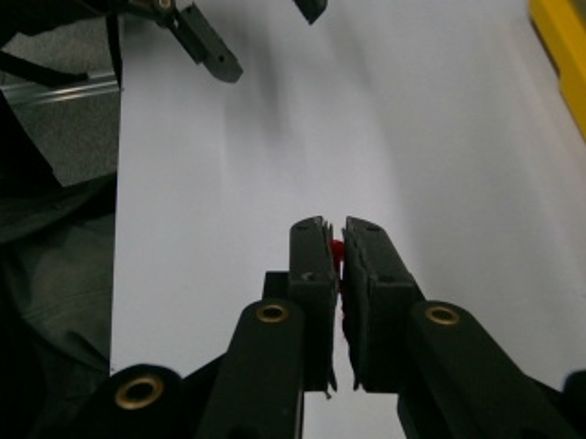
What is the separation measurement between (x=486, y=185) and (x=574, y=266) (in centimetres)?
6.4

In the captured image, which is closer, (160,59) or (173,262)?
(173,262)

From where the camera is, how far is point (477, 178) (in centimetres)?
24.3

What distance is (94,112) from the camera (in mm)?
1118

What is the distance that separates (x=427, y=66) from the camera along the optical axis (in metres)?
0.285

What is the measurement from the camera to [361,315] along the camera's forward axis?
79 mm

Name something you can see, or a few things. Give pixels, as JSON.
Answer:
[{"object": "red pushpin", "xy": [336, 247]}]

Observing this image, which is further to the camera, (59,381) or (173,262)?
(59,381)

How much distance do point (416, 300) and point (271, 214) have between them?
177 millimetres

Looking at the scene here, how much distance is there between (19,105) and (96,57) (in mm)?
261

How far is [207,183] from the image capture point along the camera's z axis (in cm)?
26.2

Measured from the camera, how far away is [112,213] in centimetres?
39.4

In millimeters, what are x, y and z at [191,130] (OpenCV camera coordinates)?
(-72, -63, 281)

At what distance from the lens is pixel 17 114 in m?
1.142

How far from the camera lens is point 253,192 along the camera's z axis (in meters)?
0.255

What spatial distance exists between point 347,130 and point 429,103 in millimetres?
60

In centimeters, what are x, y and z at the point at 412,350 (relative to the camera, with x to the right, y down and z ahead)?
(2.0, 2.2, 6.7)

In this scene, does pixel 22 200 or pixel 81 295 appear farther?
pixel 22 200
